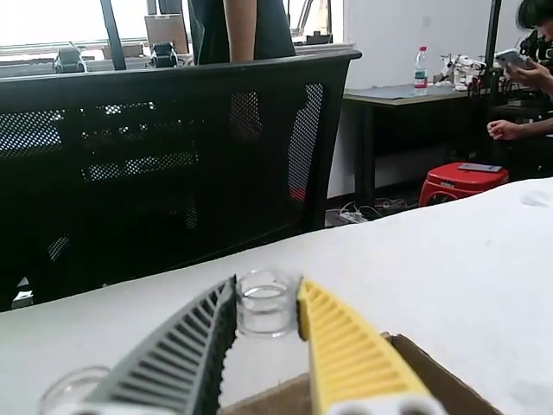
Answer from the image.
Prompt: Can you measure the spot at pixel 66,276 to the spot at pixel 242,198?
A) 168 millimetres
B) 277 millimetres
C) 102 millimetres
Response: B

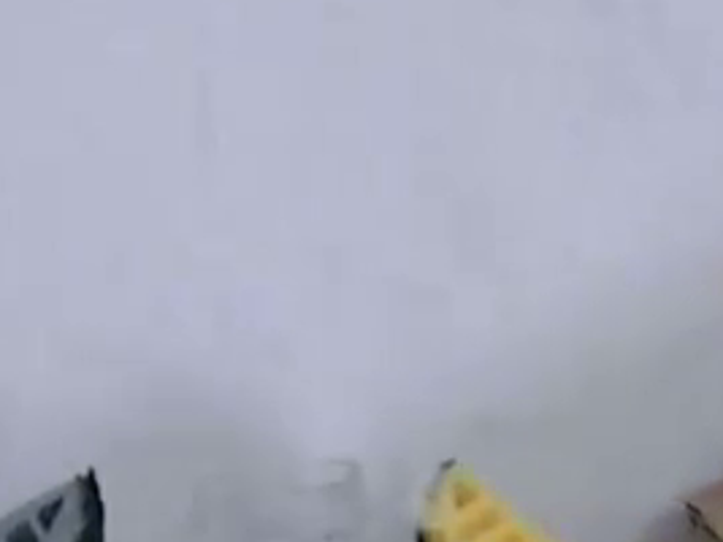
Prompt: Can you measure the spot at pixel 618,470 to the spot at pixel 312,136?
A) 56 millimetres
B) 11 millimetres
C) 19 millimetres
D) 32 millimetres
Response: A

